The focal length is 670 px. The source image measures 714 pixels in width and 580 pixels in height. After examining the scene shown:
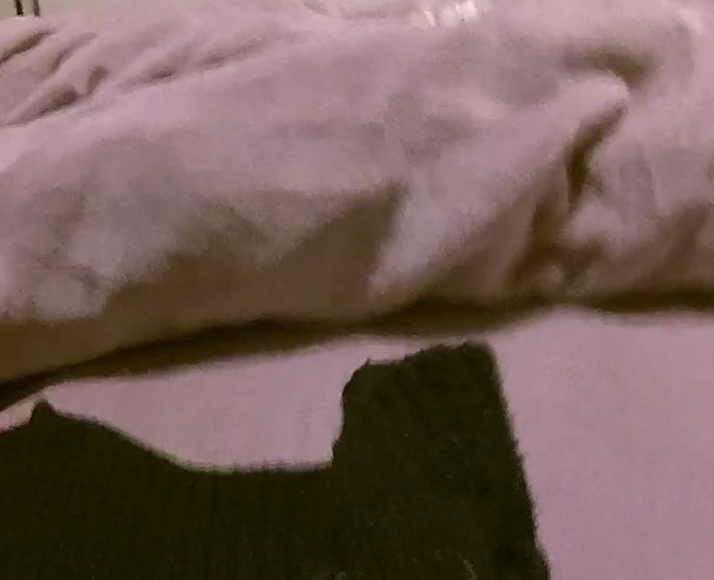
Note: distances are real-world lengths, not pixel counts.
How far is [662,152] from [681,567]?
0.619ft

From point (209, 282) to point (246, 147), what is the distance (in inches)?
2.41

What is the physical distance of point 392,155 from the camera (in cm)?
28.7

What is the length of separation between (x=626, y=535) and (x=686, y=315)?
0.478 feet

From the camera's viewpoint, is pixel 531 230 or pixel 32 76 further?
pixel 32 76

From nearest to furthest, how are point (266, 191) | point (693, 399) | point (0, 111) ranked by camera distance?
point (693, 399)
point (266, 191)
point (0, 111)

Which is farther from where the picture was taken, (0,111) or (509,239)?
(0,111)

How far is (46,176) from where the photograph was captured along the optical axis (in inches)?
11.28

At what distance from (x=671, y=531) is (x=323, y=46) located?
0.267 meters

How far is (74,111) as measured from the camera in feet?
1.105

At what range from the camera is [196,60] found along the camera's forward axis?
61.6 centimetres

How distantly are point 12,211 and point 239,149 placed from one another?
0.366 feet

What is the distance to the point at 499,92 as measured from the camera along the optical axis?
29.4 centimetres

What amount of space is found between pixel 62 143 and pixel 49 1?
6.367 ft

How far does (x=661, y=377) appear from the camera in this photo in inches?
9.89

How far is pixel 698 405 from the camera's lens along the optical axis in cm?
23.3

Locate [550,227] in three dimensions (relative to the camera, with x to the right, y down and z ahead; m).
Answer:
(0.087, -0.030, 0.296)

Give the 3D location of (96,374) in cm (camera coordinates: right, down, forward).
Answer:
(-12.6, 3.6, 30.3)

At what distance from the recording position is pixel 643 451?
0.215m

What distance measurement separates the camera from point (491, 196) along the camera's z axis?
28.3 cm

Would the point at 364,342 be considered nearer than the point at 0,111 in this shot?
Yes

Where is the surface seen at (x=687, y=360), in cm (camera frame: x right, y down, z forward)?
(14.1, 2.6, 26.0)

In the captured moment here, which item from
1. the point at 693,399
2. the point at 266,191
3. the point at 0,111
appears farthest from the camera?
the point at 0,111
